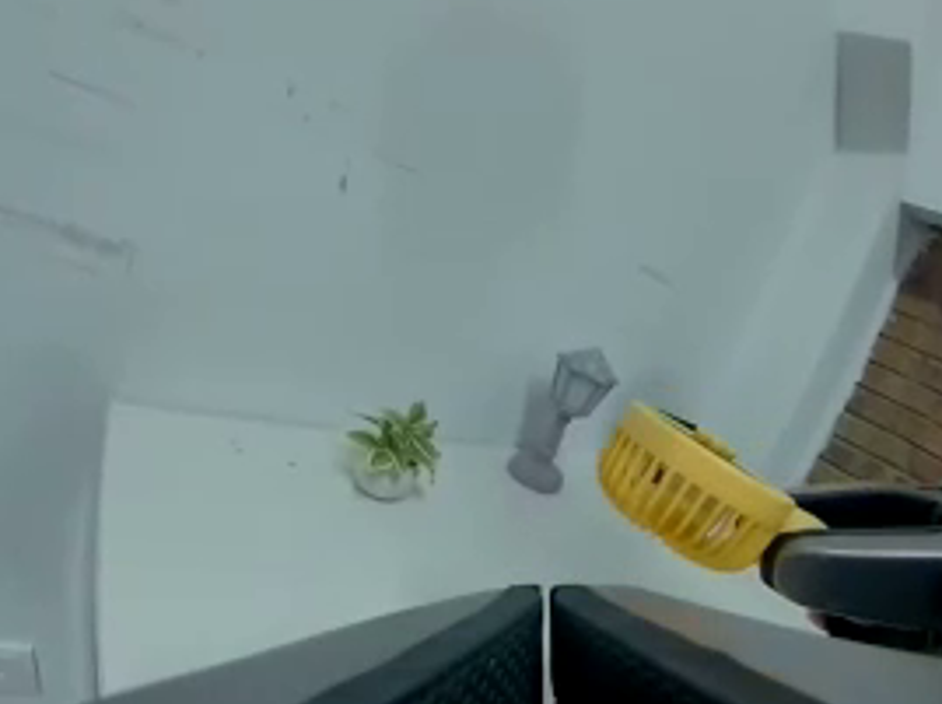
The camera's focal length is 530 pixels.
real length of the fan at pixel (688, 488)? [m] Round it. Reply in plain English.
The physical length of the fan at pixel (688, 488) comes to roughly 0.07 m.
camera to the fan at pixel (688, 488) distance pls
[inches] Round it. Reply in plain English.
From the lens, the fan at pixel (688, 488) is about 7 in away.
